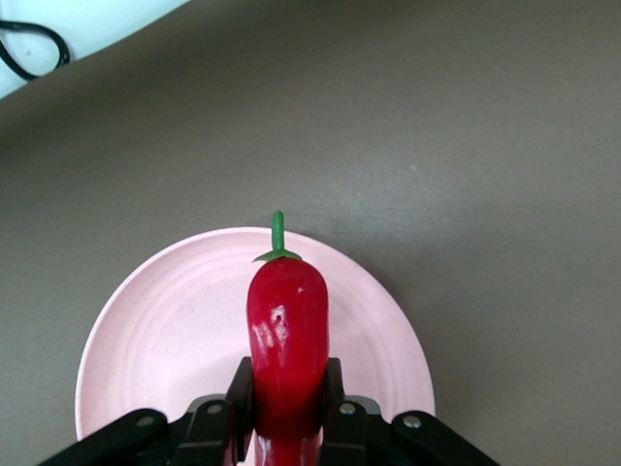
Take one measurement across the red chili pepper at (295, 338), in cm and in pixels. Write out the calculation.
Physical size ≈ 2.8 cm
Edge pixels: (249, 338), (328, 338)
Size in the image = 328 − 249 = 79 px
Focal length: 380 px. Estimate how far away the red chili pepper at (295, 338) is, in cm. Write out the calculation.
Distance from the camera = focal length × physical size ÷ size in the image = 380 × 2.8 ÷ 79 = 13.5 cm
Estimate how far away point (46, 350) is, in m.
0.24
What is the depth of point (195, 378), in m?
0.22
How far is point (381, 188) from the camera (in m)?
0.22
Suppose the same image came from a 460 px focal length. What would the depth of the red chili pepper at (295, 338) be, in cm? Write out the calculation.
Distance from the camera = focal length × physical size ÷ size in the image = 460 × 2.8 ÷ 79 = 16.3 cm
